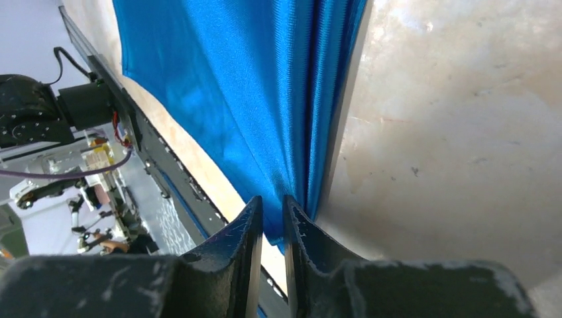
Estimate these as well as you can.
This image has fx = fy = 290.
Along the tool axis, the cloth @ (238,61) sits beyond the tool tip by 0.043 meters.
Seen from the wrist camera, the cloth @ (238,61) is offset from the fingertips by 0.016 meters to the left.
